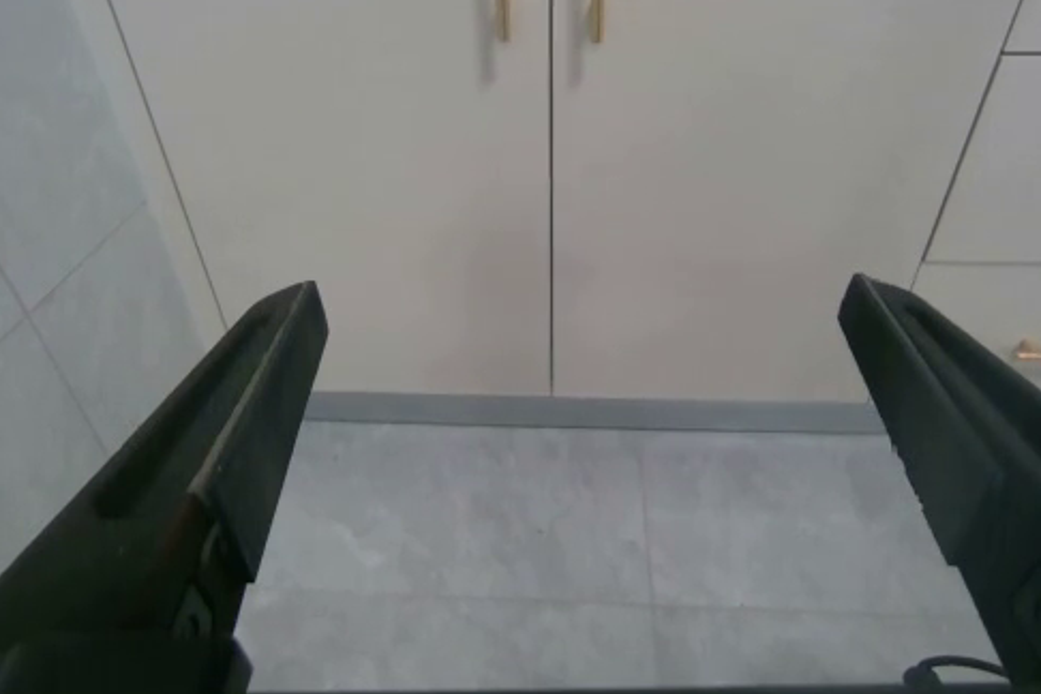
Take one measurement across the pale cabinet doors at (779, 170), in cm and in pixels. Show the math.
Real span ~ 41.1 cm
Edge pixels: (555, 170), (952, 170)
Span in the image = 952 - 555 = 397 px
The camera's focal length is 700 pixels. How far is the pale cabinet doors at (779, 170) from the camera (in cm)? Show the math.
Depth = focal length * real span / span in the image = 700 * 41.1 / 397 = 72.5 cm
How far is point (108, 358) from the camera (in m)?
0.73
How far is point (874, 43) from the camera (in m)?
0.64
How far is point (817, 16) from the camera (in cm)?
62.7
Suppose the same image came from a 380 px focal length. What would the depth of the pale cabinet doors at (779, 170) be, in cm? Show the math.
Depth = focal length * real span / span in the image = 380 * 41.1 / 397 = 39.3 cm
